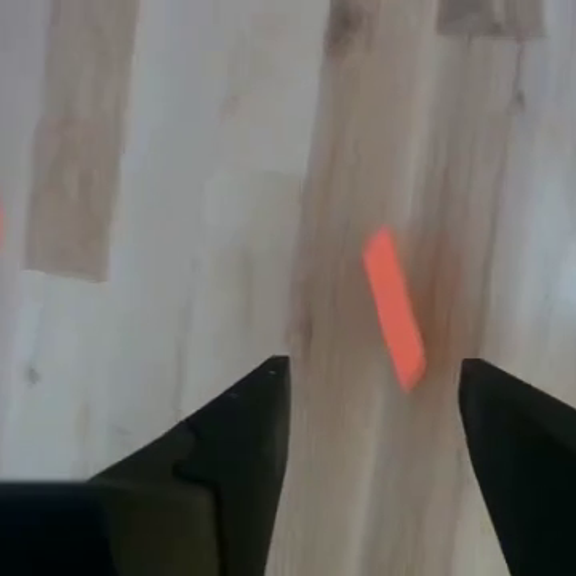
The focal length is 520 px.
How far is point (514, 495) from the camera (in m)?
0.081
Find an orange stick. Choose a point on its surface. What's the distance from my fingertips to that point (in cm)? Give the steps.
Where the fingertips would meet: pixel (377, 379), depth ≈ 10.9 cm
Orange stick: pixel (402, 336), depth ≈ 20.5 cm
Ahead = object depth - fingertip depth = 20.5 - 10.9 = 9.6 cm
Right of the fingertips ≈ 1.9 cm
Down from the fingertips ≈ 0.0 cm
Distance = √(ahead² + right² + down²) = √(9.6² + 1.9² + 0.0²) = 9.8 cm
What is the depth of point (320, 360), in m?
0.213
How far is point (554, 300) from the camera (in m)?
0.193
